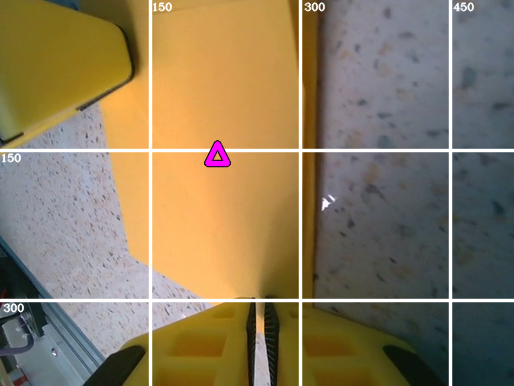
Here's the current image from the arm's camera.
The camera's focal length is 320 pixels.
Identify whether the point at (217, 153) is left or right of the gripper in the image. left
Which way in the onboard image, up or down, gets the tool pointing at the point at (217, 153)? up
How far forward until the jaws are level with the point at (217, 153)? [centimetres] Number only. 1.3
